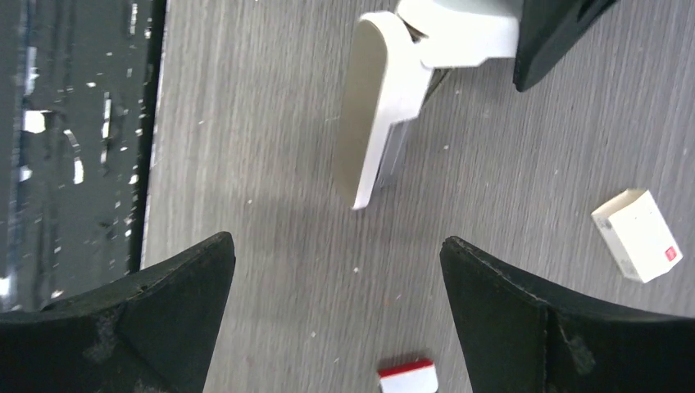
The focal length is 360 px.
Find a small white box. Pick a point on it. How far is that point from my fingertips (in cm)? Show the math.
Where the fingertips would meet: at (336, 243), depth ≈ 14.9 cm
Small white box: at (629, 219), depth ≈ 22.3 cm
Ahead = object depth - fingertip depth = 22.3 - 14.9 = 7.4 cm
Right of the fingertips ≈ 18.5 cm
Down from the fingertips ≈ -0.6 cm
Total distance = √(ahead² + right² + down²) = √(7.4² + 18.5² + (-0.6)²) = 19.9 cm
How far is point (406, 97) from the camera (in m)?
0.146
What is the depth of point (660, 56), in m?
0.232
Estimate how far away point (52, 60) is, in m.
0.188
